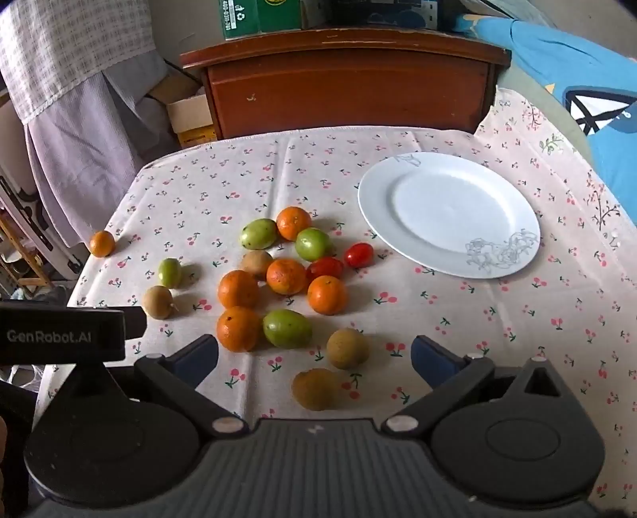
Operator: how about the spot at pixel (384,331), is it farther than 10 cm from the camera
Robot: yes
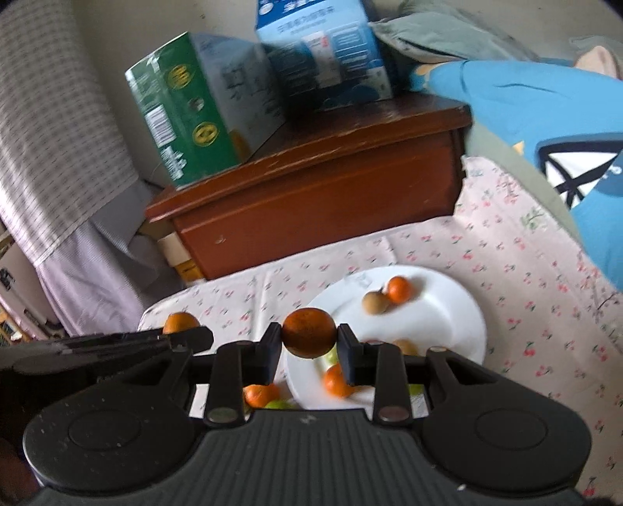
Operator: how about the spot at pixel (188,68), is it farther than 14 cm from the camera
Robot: yes
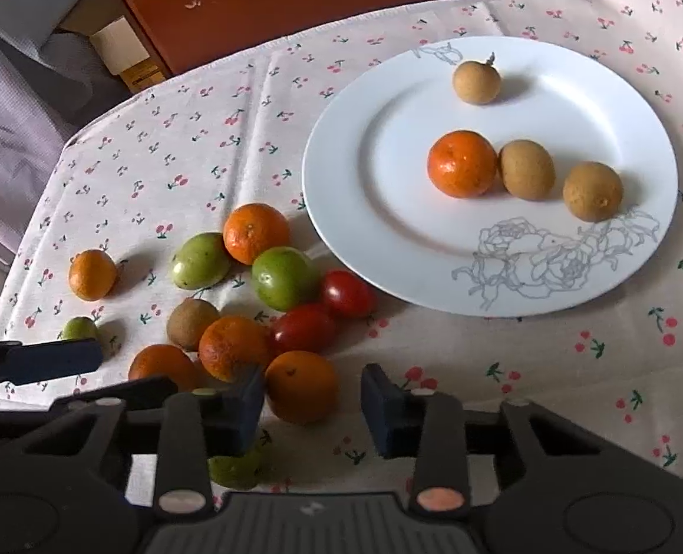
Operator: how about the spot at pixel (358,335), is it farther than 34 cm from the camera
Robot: no
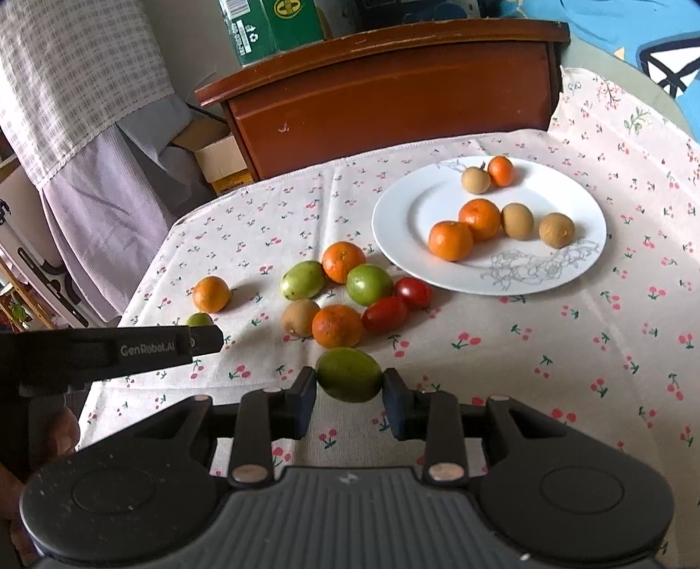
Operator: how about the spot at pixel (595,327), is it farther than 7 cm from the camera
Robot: yes
